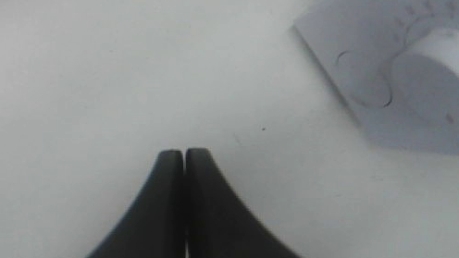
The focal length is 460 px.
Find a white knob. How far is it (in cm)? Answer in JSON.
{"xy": [431, 72], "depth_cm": 18.0}
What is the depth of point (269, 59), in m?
0.288
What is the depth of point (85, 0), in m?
0.264
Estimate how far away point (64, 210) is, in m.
0.250
